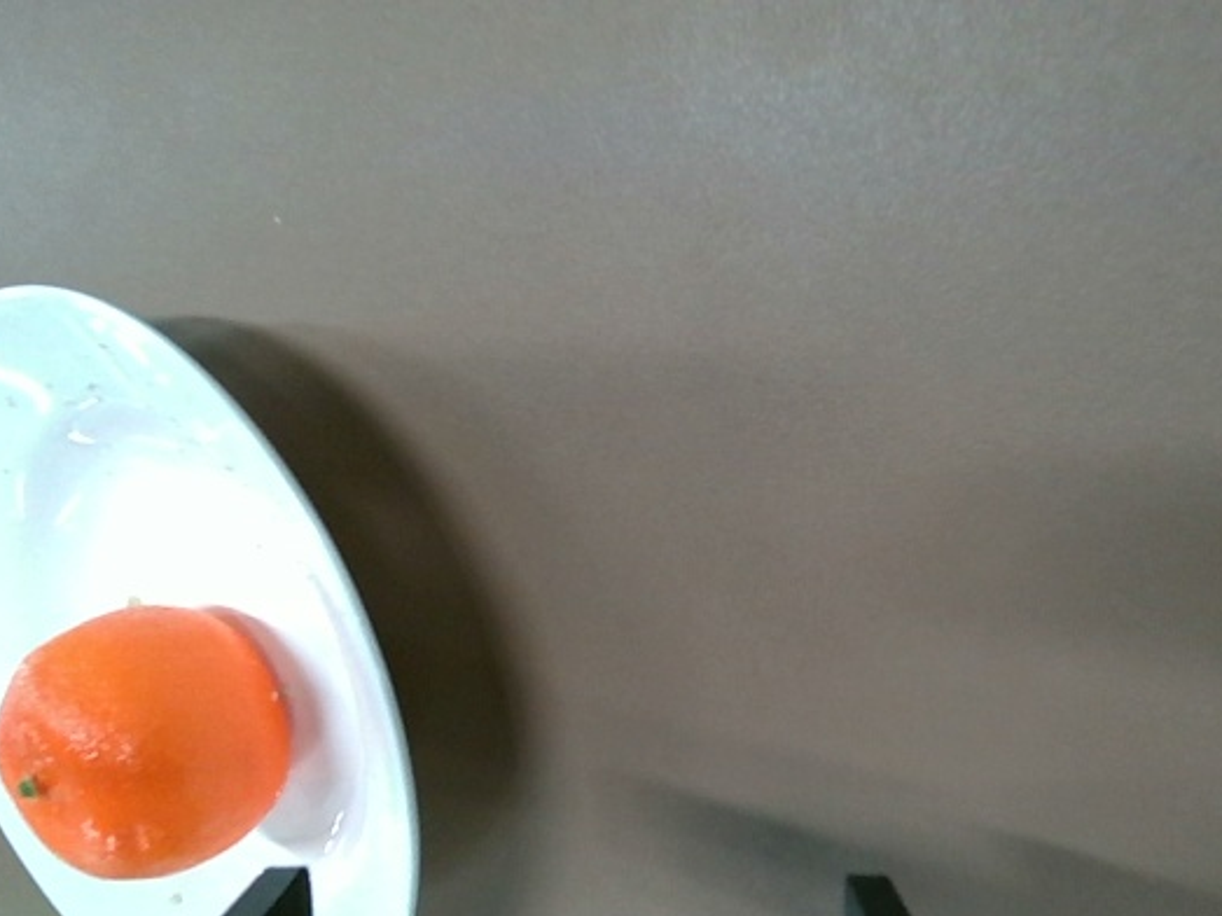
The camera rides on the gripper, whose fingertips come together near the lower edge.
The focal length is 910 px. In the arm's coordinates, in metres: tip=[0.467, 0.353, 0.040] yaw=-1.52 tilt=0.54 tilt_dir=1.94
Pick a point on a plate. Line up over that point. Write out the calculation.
Plate: at (82, 477)
Going straight down, the gripper lands at: (702, 776)
Gap right in the picture ≈ -0.194 m
Gap up in the picture ≈ 0.056 m
Picture right, in the arm's axes = (cos(yaw), sin(yaw)) = (cos(-1.52), sin(-1.52)) = (0.051, -0.999)
Picture up, in the arm's axes = (-sin(yaw), cos(yaw)) = (0.999, 0.051)
Move = gap right · picture right + gap up · picture up = -0.194 · (0.051, -0.999) + 0.056 · (0.999, 0.051) = (0.046, 0.197) m
New position = tip + move = (0.467, 0.353) + (0.046, 0.197) = (0.513, 0.550) m
Length of the move = √(0.046² + 0.197²) = 0.202 m
Already lined up (within 0.02 m)? 0.202 ≥ 0.02, so no
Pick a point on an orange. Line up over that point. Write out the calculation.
Orange: at (143, 730)
Going straight down, the gripper lands at: (702, 776)
Gap right in the picture ≈ -0.129 m
Gap up in the picture ≈ 0.003 m
Picture right, in the arm's axes = (cos(yaw), sin(yaw)) = (cos(-1.52), sin(-1.52)) = (0.051, -0.999)
Picture up, in the arm's axes = (-sin(yaw), cos(yaw)) = (0.999, 0.051)
Move = gap right · picture right + gap up · picture up = -0.129 · (0.051, -0.999) + 0.003 · (0.999, 0.051) = (-0.004, 0.129) m
New position = tip + move = (0.467, 0.353) + (-0.004, 0.129) = (0.463, 0.482) m
Length of the move = √((-0.004)² + 0.129²) = 0.129 m
Already lined up (within 0.02 m)? 0.129 ≥ 0.02, so no
